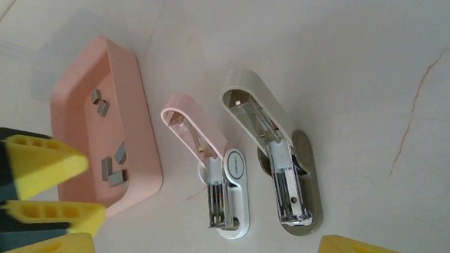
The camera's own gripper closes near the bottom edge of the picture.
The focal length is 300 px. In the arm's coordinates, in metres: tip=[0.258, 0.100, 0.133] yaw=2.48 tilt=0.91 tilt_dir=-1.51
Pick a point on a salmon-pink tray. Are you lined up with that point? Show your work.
Salmon-pink tray: at (138, 109)
Spot straight below the gripper: (332, 221)
Gap right in the picture: about -0.173 m
Gap up in the picture: about 0.096 m
Picture right, in the arm's axes = (cos(yaw), sin(yaw)) = (cos(2.48), sin(2.48)) = (-0.789, 0.614)
Picture up, in the arm's axes = (-sin(yaw), cos(yaw)) = (-0.614, -0.789)
Move = gap right * picture right + gap up * picture up = -0.173 * (-0.789, 0.614) + 0.096 * (-0.614, -0.789) = (0.078, -0.182) m
Goal = tip + move = (0.258, 0.100) + (0.078, -0.182) = (0.336, -0.082) m
Length of the move = sqrt(0.078^2 + (-0.182)^2) = 0.198 m
Lined up (within 0.02 m)? 0.198 >= 0.02, so no
